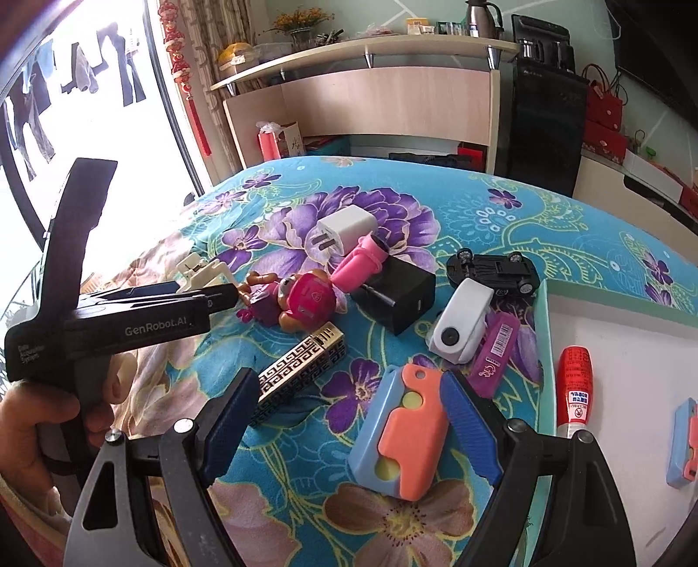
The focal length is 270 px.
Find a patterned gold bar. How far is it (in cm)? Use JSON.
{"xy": [297, 364], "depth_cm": 14.8}
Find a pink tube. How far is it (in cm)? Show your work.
Location: (362, 261)
Edges: (341, 290), (378, 243)
Apparent size = √((378 − 341)² + (290 − 243)²) = 60 px
Physical size ≈ 3.9 cm
Distance = focal length × physical size ÷ apparent size = 270 × 3.9 ÷ 60 = 17.6 cm
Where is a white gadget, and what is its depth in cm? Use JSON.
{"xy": [458, 325], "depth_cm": 13.0}
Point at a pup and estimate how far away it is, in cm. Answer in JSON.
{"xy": [292, 301], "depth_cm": 16.5}
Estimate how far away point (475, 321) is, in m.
0.13
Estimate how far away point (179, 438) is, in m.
0.06
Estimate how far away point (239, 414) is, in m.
0.09
